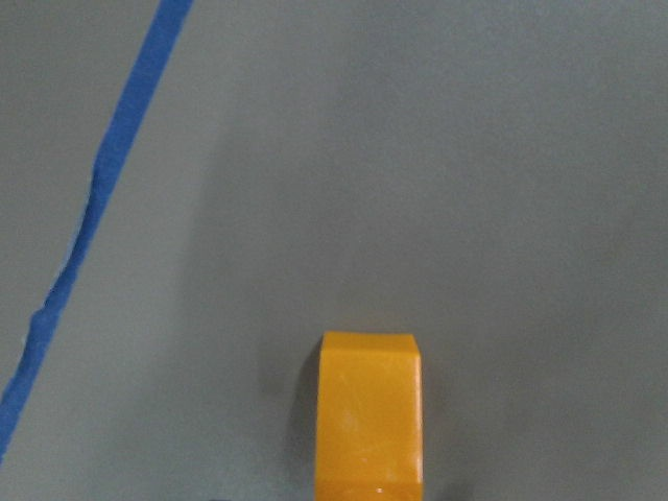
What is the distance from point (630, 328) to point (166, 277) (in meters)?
0.164

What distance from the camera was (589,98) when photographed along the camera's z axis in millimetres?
157

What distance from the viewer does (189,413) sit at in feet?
0.584

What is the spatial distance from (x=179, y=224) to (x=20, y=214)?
0.186ft

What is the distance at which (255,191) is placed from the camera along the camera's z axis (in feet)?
0.543

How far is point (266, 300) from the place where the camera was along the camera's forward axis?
171mm

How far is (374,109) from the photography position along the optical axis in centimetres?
16.0

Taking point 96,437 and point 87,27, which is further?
point 96,437

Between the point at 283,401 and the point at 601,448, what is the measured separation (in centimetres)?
11.7

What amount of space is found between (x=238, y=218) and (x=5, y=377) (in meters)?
0.107

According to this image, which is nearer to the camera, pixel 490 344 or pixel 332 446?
pixel 332 446

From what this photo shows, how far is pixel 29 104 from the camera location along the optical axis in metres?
0.164

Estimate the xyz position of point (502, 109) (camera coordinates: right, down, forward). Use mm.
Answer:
(55, -46, 158)

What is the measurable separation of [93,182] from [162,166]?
0.025m

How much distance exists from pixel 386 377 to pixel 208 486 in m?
0.090

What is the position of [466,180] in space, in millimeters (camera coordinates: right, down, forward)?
(44, -23, 162)

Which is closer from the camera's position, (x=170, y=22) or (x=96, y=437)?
(x=170, y=22)

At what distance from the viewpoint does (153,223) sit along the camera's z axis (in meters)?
0.168

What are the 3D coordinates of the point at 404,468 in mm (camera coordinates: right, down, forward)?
(20, 63, 139)

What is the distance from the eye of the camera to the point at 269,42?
0.519 feet

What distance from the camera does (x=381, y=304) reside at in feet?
0.556
